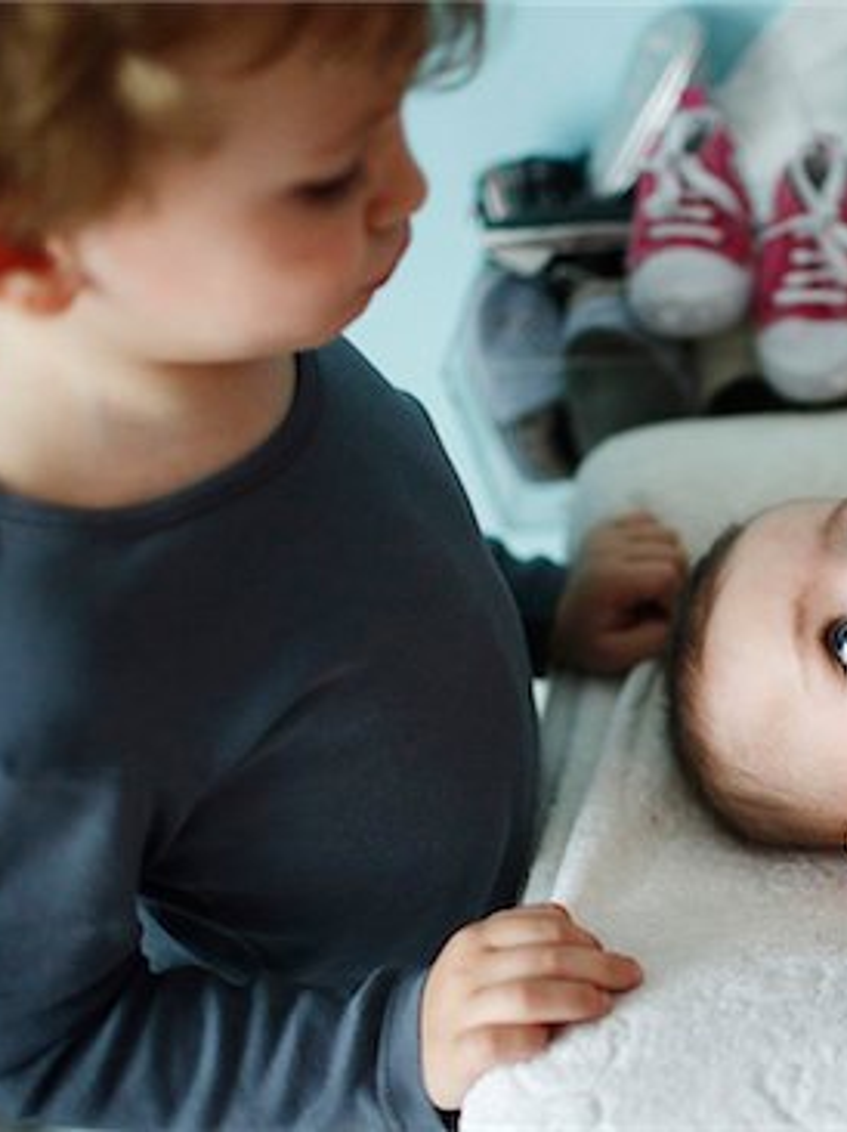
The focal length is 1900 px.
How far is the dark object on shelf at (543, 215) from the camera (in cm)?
157.3
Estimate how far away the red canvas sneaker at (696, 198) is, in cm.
151.3
